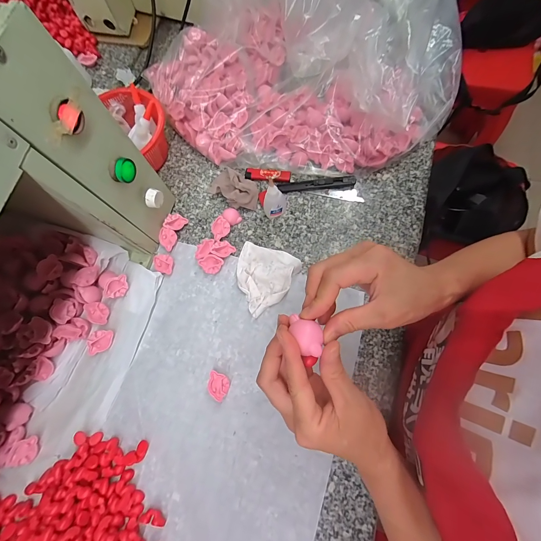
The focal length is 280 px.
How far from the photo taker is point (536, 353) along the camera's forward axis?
0.191 metres

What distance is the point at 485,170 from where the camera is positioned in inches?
25.27

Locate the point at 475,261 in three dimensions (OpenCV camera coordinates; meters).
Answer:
(0.212, -0.009, 0.294)

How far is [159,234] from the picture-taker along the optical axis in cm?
44.8

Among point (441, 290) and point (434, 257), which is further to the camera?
point (434, 257)

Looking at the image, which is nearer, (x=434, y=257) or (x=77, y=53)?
(x=77, y=53)

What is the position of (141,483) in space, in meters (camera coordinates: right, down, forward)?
(-0.166, 0.272, 0.364)

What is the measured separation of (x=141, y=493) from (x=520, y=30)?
4.455ft

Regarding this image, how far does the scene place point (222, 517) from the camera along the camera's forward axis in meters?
0.343

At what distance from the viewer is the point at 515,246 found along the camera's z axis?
0.320 metres

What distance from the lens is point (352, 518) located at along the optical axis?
1.094ft

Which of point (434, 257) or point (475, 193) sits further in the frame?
point (434, 257)

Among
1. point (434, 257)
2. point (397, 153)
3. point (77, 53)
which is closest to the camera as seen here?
point (397, 153)

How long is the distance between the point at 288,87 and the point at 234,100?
11.1 cm

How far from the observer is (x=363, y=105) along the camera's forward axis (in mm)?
422

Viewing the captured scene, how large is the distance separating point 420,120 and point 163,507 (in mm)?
670

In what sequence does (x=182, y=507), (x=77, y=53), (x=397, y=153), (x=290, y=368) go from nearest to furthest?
1. (x=290, y=368)
2. (x=182, y=507)
3. (x=397, y=153)
4. (x=77, y=53)

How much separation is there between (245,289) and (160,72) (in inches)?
16.17

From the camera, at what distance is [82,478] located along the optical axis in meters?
0.346

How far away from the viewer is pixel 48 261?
393 mm

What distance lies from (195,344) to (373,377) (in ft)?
0.812

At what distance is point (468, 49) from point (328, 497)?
3.786 feet

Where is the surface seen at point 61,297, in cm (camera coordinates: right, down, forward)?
(-29.8, 3.9, 40.5)
